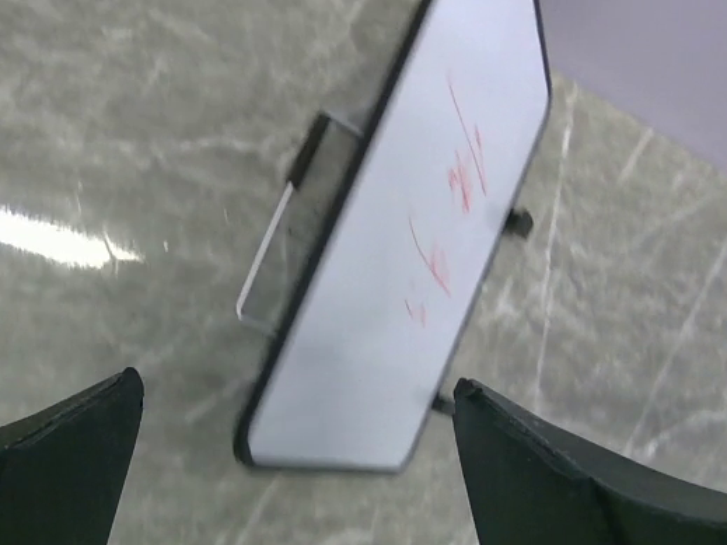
Query: you're the gripper. is the whiteboard at 411,251 less than 0.1 m from your fingertips?
Result: No.
